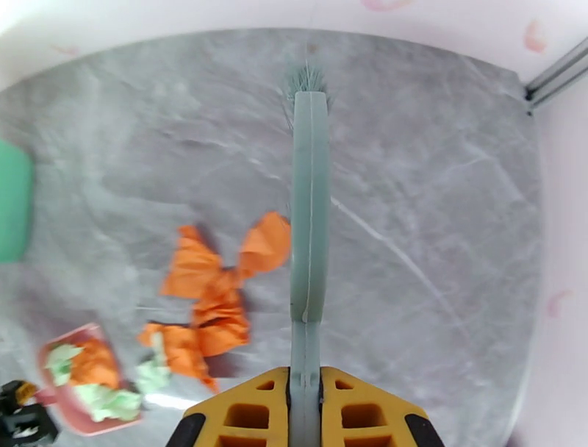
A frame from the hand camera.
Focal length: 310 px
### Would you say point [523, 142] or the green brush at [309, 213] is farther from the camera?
point [523, 142]

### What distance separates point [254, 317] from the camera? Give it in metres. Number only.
0.323

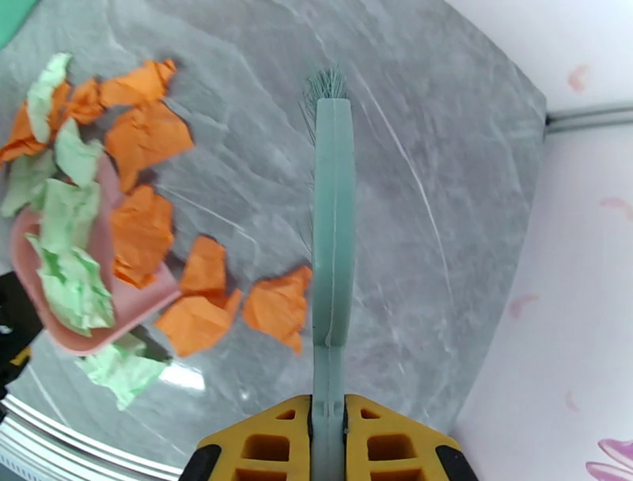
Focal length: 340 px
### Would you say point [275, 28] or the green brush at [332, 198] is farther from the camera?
point [275, 28]

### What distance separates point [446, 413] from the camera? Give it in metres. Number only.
0.416

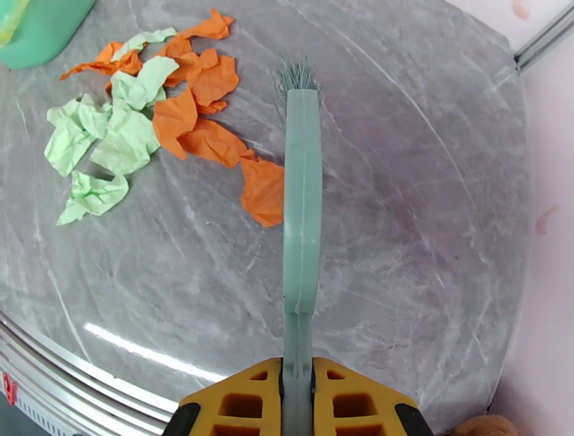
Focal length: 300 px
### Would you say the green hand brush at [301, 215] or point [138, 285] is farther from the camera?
point [138, 285]

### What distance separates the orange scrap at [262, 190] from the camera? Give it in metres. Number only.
0.299

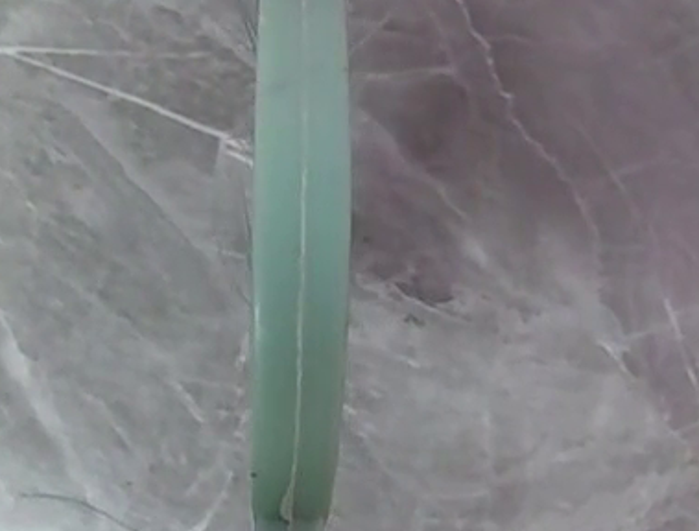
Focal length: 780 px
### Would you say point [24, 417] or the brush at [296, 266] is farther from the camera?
point [24, 417]

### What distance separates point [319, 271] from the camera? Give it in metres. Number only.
0.074

